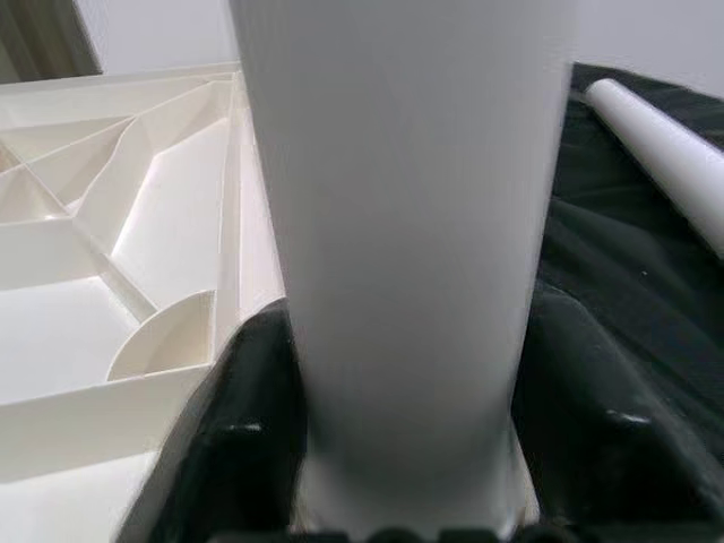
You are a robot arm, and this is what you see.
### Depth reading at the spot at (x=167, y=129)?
30.3cm

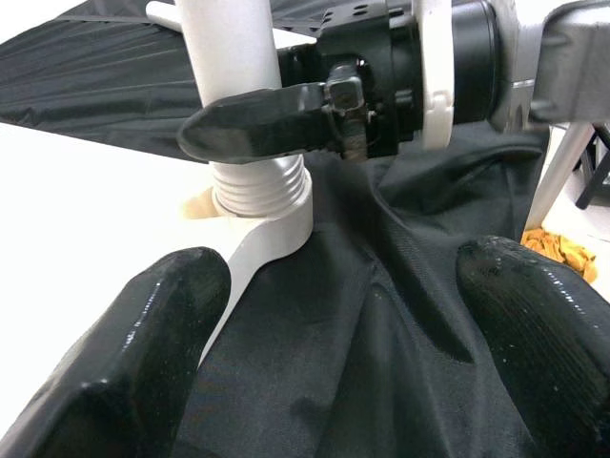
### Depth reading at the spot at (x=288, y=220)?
19.1cm

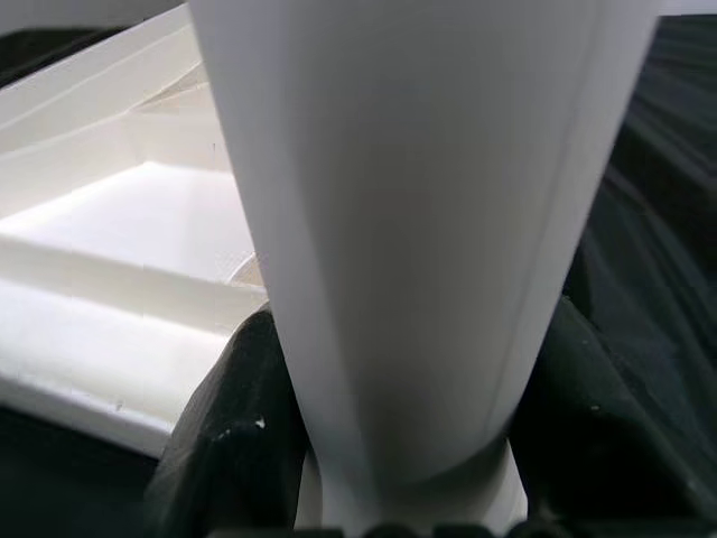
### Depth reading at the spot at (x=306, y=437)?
6.6cm

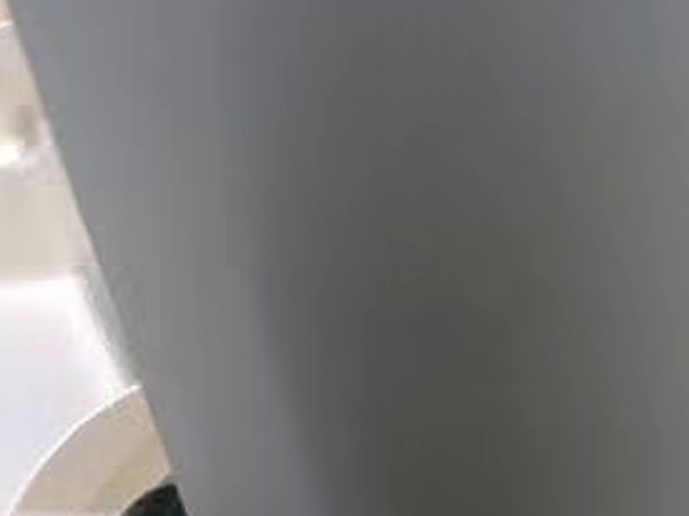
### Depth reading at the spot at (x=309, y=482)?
5.2cm

